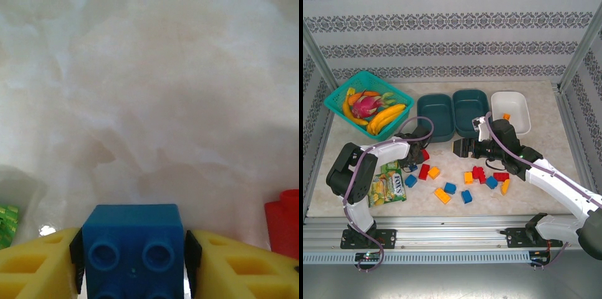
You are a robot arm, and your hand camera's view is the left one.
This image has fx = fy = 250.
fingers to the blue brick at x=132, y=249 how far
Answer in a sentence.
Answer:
Distance from the claw tips to the blue brick at x=132, y=249 is estimated at 1.9 centimeters.
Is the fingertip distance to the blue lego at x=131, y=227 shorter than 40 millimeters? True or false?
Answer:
true
